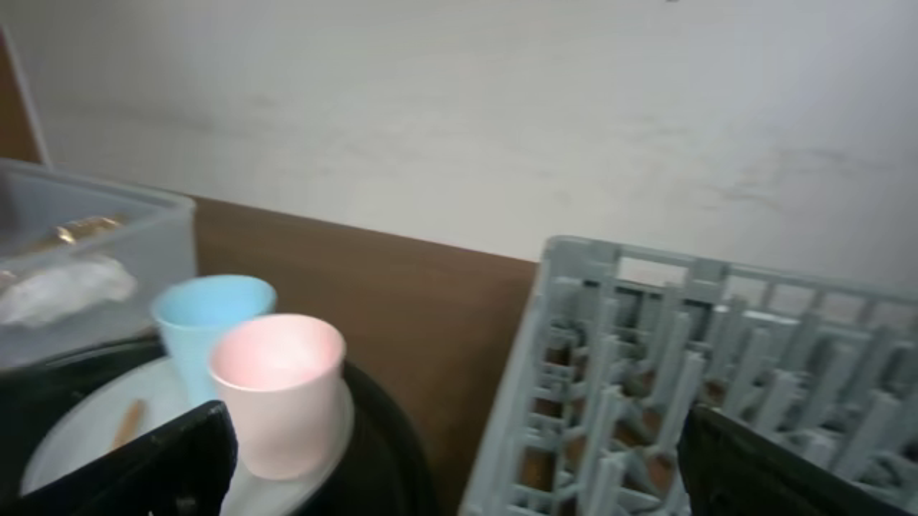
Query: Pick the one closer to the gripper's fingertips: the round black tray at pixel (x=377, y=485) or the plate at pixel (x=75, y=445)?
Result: The round black tray.
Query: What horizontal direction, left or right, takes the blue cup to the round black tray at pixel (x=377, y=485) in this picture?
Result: Right.
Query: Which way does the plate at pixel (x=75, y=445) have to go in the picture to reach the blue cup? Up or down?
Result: Up.
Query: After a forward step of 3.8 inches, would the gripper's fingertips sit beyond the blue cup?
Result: No.
